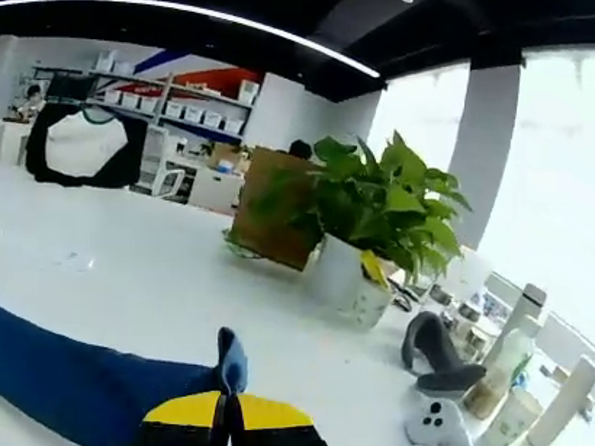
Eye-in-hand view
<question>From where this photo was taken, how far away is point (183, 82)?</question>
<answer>Looking through the camera, point (183, 82) is about 455.5 cm away.</answer>
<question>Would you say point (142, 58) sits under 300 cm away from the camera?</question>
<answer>no</answer>
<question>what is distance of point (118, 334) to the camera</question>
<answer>Looking through the camera, point (118, 334) is about 27.2 cm away.</answer>
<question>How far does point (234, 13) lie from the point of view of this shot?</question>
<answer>The estimated depth of point (234, 13) from the camera is 319.2 cm.</answer>
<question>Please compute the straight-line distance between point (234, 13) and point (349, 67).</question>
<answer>The distance of point (234, 13) from point (349, 67) is about 181.1 cm.</answer>
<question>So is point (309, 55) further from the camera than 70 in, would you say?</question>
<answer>yes</answer>
